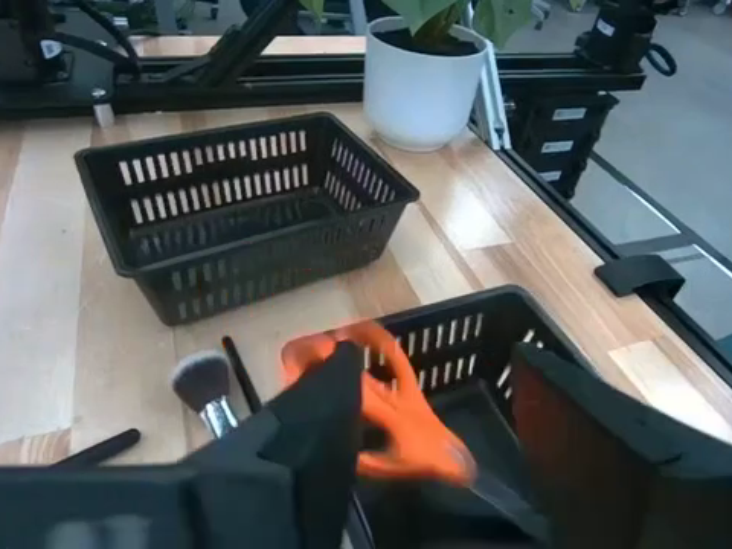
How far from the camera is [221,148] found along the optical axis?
1.025ft

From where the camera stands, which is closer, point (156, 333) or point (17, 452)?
point (17, 452)

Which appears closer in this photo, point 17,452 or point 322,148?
point 17,452

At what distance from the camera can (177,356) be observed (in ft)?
0.811

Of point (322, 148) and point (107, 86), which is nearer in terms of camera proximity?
point (322, 148)

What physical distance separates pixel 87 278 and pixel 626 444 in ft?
0.948

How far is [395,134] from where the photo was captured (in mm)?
407

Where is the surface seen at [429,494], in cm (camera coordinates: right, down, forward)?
(2.6, 9.0, 19.8)

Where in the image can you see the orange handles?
(420,435)

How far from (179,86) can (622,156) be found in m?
2.269

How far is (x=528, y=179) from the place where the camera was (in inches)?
15.87

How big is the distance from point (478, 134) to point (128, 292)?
32.3 centimetres

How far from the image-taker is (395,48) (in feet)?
1.171

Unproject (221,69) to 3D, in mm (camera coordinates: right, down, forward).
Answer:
(-122, -175, 430)

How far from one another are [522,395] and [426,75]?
317mm

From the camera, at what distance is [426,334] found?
21.4cm

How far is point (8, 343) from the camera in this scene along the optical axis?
246mm

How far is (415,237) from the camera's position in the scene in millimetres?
331
